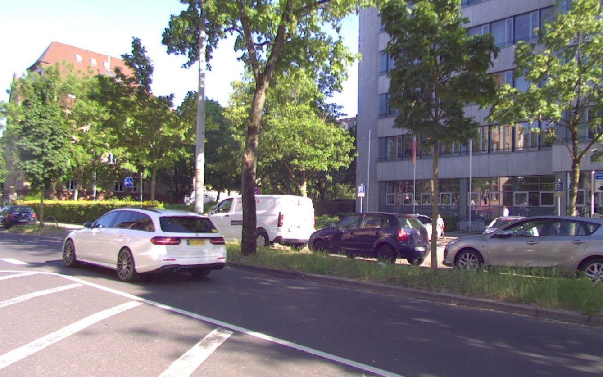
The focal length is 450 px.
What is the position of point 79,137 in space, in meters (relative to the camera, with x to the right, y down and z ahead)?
(-22.62, -5.09, 47.62)

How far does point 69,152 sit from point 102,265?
19.7 meters

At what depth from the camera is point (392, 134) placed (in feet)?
125

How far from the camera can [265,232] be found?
1593 centimetres

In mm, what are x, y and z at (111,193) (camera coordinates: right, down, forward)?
(-24650, 551, 60504)

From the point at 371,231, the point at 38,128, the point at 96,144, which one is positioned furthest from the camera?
the point at 96,144

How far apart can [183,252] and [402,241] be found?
585 cm

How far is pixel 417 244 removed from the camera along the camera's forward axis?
39.0 ft

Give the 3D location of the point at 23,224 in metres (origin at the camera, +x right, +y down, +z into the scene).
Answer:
(-16.78, 2.16, 28.38)

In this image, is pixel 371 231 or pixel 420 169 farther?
pixel 420 169

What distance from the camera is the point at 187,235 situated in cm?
810

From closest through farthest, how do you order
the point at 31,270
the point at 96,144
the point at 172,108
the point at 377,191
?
the point at 31,270
the point at 172,108
the point at 377,191
the point at 96,144

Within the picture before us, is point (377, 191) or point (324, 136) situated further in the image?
point (377, 191)

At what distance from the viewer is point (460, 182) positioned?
3358 centimetres

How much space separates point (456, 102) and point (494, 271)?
12.3 ft

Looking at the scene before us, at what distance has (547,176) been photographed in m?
29.3

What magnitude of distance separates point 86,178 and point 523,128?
47.9 m

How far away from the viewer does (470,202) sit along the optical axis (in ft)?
99.5

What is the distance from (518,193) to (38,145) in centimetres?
3006

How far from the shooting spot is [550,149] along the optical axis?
1135 inches

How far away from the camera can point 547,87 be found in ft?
67.9

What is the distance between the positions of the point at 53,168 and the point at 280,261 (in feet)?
63.1
